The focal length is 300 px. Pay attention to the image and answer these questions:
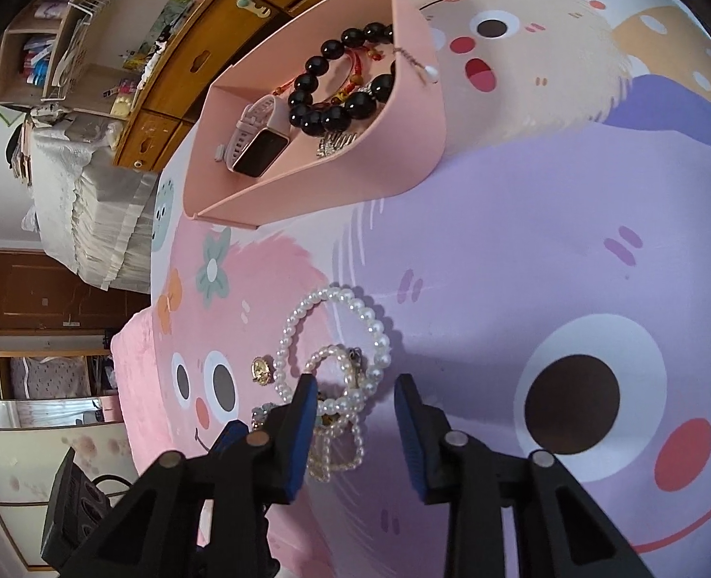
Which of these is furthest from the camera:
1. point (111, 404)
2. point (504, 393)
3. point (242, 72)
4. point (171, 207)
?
point (111, 404)

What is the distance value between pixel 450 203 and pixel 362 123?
0.199ft

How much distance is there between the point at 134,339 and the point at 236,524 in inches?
49.55

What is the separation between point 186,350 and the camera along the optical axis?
28.3 cm

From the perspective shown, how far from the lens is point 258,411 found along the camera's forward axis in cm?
17.9

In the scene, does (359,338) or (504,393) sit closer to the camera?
(504,393)

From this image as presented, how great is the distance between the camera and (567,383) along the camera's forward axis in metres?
0.086

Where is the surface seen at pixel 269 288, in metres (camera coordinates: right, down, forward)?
(-0.056, -0.001, 0.189)

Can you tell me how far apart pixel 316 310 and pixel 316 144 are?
0.333 ft

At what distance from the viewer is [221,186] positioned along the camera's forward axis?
8.02 inches

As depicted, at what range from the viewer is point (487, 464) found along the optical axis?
0.061 metres

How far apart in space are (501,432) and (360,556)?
134 mm

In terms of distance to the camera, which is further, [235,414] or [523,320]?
[235,414]

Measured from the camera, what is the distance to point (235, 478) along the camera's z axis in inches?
2.32

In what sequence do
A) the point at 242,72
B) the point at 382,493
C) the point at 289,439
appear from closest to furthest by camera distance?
the point at 289,439, the point at 382,493, the point at 242,72

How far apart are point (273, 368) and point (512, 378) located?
0.142 metres

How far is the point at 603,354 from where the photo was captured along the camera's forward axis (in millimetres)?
78

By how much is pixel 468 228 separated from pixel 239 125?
0.620 feet

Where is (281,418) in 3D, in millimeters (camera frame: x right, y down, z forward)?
(-26, 44, 93)

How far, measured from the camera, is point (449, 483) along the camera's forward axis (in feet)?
0.200

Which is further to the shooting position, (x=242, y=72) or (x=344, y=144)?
(x=242, y=72)

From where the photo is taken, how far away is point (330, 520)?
151mm

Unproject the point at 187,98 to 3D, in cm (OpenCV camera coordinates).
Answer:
(-49.8, -57.7, 64.7)
